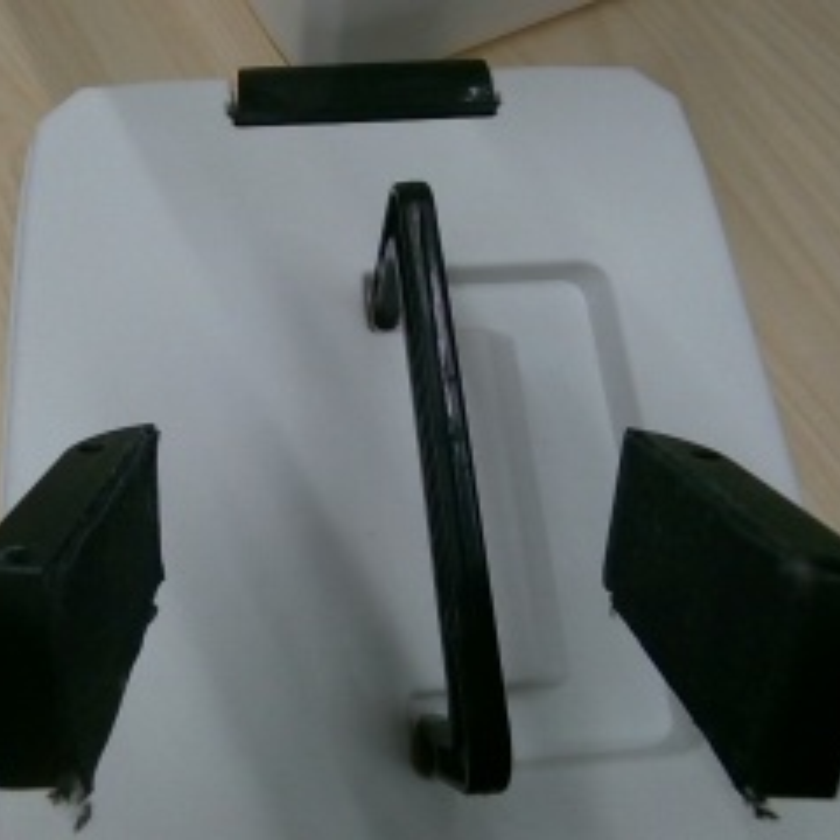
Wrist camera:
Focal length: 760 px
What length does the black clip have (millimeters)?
My estimate is 68 millimeters.
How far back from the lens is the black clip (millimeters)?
Estimated at 198 millimeters.
